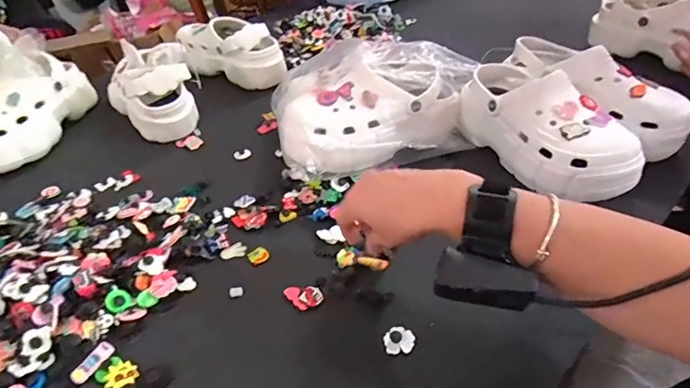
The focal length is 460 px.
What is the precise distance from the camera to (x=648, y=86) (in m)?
0.57

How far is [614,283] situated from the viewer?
1.104ft

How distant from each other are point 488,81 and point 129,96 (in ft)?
1.79

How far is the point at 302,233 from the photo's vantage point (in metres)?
0.55

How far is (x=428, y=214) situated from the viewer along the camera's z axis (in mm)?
368

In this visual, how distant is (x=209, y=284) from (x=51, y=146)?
443 mm

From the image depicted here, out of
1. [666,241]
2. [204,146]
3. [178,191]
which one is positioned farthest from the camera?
[204,146]

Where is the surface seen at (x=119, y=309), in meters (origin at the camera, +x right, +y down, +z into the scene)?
(-0.236, 0.121, 0.482)

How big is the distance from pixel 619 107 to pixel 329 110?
0.36 m

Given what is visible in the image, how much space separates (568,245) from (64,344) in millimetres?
473

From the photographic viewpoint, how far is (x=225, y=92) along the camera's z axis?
831 millimetres

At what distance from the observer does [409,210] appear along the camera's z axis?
0.38 m

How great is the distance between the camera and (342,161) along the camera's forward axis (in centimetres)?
59.3

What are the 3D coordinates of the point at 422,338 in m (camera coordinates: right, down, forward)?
(0.079, 0.147, 0.470)

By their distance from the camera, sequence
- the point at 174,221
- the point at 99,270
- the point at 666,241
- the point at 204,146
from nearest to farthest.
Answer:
the point at 666,241 < the point at 99,270 < the point at 174,221 < the point at 204,146

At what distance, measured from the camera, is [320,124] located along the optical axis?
1.942ft

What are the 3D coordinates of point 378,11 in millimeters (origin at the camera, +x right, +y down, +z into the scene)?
(74, -411, 1035)

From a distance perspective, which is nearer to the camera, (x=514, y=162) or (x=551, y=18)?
(x=514, y=162)

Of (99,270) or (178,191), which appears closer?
(99,270)

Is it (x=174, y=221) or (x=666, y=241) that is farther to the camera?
(x=174, y=221)

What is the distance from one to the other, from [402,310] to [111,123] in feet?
1.98

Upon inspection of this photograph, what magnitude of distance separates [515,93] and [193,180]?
1.473 feet

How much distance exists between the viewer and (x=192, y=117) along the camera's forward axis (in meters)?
0.75
